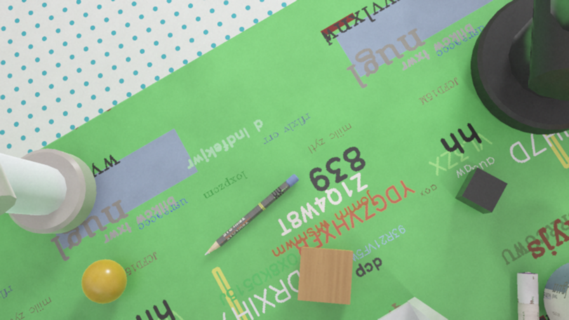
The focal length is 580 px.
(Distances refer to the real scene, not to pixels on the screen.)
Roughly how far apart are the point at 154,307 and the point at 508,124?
1.313 ft

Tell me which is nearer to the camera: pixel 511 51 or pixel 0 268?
pixel 511 51

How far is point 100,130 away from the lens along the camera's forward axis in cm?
61.8

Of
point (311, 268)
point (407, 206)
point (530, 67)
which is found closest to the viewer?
point (530, 67)

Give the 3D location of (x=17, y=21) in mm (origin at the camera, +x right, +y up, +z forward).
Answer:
(-599, 311, 1301)

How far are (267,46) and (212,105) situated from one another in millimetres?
86

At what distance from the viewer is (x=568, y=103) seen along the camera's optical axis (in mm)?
549

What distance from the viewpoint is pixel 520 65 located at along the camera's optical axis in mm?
533

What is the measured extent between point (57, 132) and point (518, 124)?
1.002 meters

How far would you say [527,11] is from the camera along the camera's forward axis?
1.852ft

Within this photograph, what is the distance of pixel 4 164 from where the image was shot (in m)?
0.471

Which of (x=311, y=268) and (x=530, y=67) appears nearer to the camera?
(x=530, y=67)

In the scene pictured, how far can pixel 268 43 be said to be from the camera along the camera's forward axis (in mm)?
617

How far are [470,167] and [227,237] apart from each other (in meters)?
0.255

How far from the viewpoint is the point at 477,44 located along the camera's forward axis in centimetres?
57.2

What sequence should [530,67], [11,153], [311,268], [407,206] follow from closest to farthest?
[530,67]
[311,268]
[407,206]
[11,153]

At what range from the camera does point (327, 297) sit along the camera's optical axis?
530 mm

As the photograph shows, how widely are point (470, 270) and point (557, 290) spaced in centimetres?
7.9

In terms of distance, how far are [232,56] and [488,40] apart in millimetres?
259

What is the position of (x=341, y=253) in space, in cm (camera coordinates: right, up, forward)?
(5.2, -8.6, 53.4)

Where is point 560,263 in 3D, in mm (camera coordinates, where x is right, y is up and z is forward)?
(268, -101, 564)

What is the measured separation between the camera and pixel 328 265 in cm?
53.3
